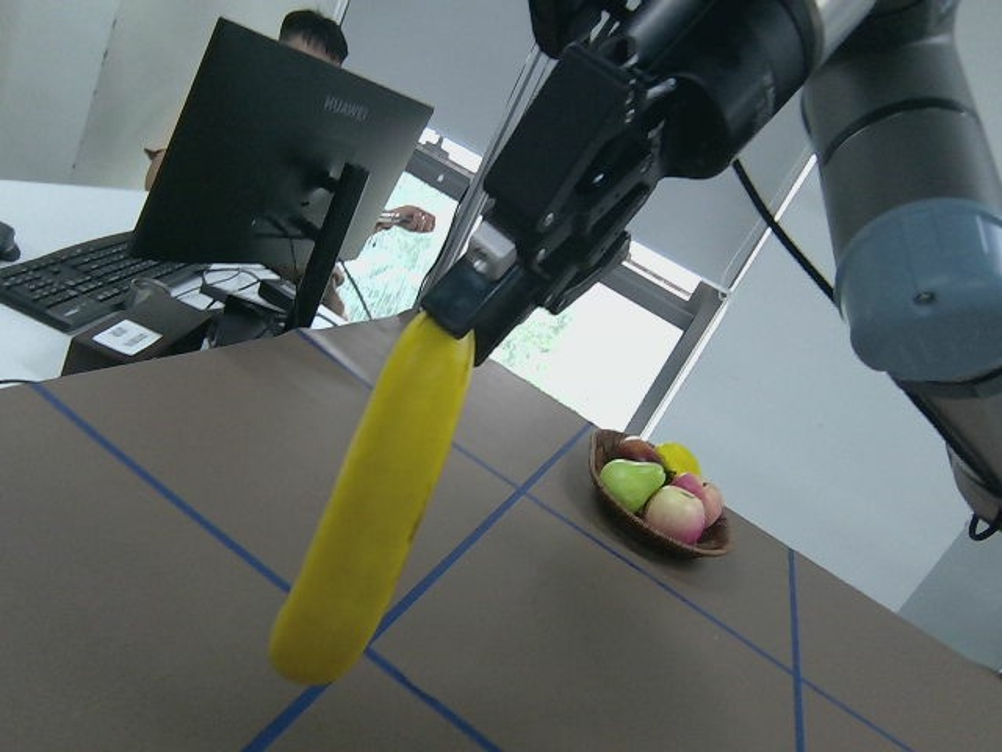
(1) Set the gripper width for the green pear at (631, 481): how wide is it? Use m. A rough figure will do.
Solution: Maybe 0.07 meters.
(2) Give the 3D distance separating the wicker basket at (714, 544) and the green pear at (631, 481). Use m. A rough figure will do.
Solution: approx 0.14 meters
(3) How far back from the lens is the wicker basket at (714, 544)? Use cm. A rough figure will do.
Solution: 96 centimeters, roughly.
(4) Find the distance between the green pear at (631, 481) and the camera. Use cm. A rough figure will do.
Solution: That's 95 centimeters.
